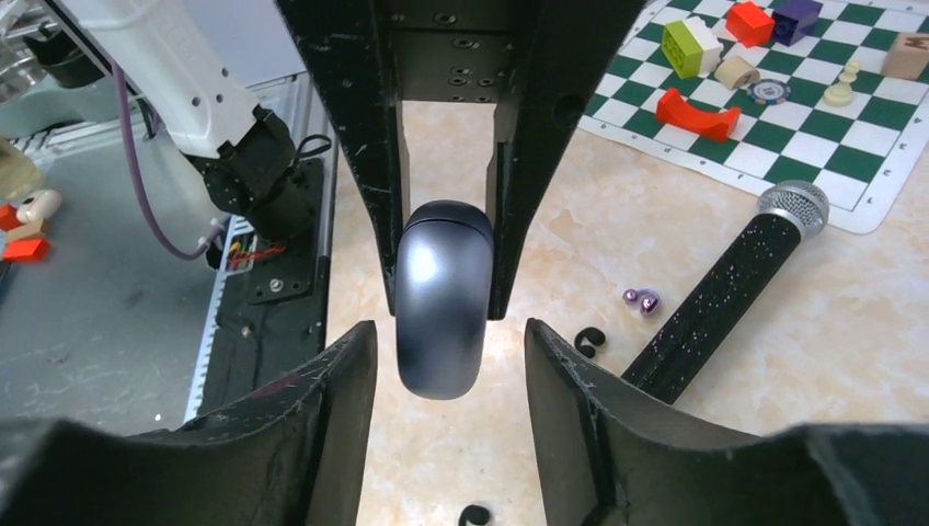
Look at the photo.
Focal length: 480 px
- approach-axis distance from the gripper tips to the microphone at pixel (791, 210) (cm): 18.9
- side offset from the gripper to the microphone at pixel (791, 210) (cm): 26.0 to the right
